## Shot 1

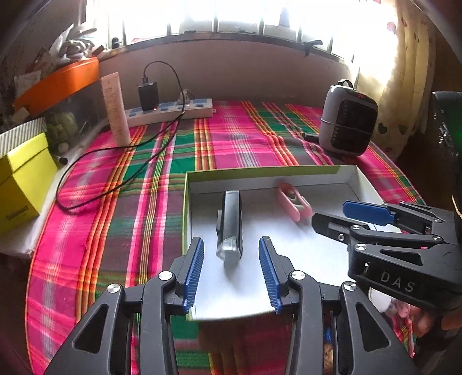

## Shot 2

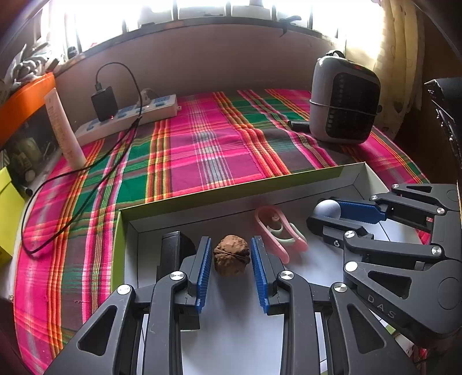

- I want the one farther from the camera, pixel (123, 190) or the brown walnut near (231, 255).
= pixel (123, 190)
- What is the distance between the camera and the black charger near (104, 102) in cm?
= 25.4
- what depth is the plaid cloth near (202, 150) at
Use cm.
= 22.2
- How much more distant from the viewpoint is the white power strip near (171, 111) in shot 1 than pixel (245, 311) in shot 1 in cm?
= 22.7
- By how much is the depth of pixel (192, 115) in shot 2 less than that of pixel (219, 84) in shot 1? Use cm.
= 16.8
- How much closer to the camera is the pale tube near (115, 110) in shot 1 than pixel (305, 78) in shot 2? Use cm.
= 21.6
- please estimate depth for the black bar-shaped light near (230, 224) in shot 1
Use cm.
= 15.6
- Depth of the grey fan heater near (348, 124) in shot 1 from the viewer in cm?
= 24.8
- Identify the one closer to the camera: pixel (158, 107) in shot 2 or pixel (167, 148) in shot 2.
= pixel (167, 148) in shot 2
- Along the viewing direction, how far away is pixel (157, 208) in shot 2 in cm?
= 12.8
